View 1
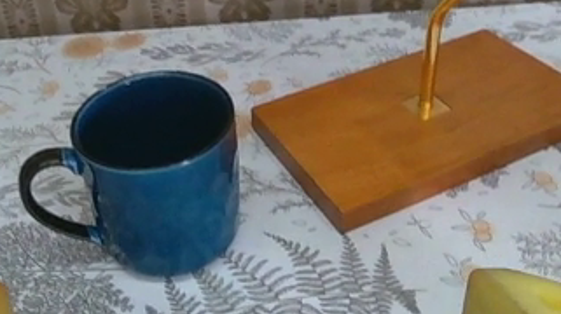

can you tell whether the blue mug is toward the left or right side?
left
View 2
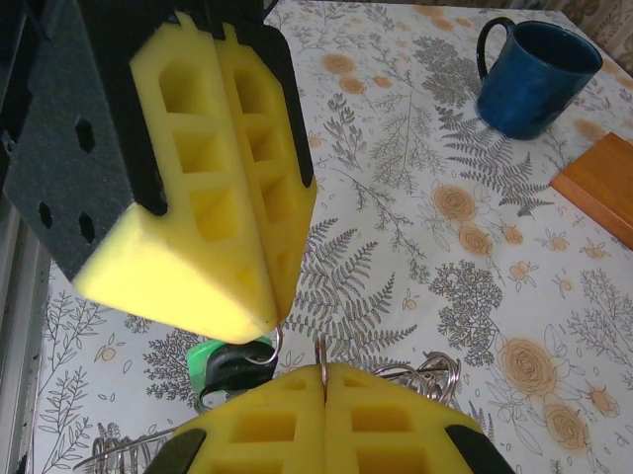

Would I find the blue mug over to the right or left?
right
